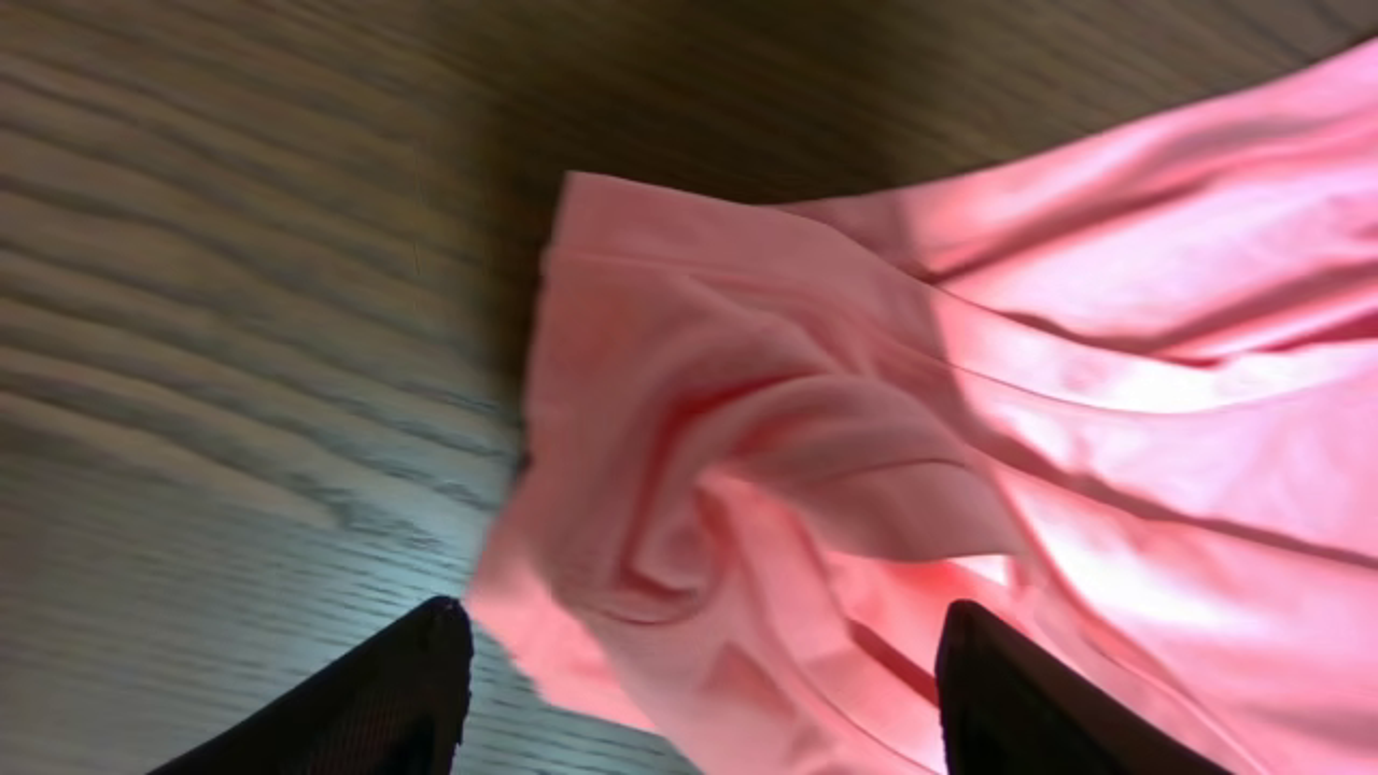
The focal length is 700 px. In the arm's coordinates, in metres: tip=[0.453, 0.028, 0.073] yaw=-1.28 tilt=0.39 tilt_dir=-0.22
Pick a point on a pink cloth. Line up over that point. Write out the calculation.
Pink cloth: pixel (993, 386)
Going straight down, the gripper lands at: (627, 485)
Error right in the picture ≈ 0.097 m
Error up in the picture ≈ 0.024 m
Picture right, in the arm's axes = (cos(yaw), sin(yaw)) = (cos(-1.28), sin(-1.28)) = (0.287, -0.958)
Picture up, in the arm's axes = (-sin(yaw), cos(yaw)) = (0.958, 0.287)
Move = error right × picture right + error up × picture up = 0.097 × (0.287, -0.958) + 0.024 × (0.958, 0.287) = (0.051, -0.086) m
Target = tip + move = (0.453, 0.028) + (0.051, -0.086) = (0.504, -0.058) m
Length of the move = √(0.051² + (-0.086)²) = 0.100 m
Lined up before moving (within 0.02 m)? 0.100 ≥ 0.02, so no
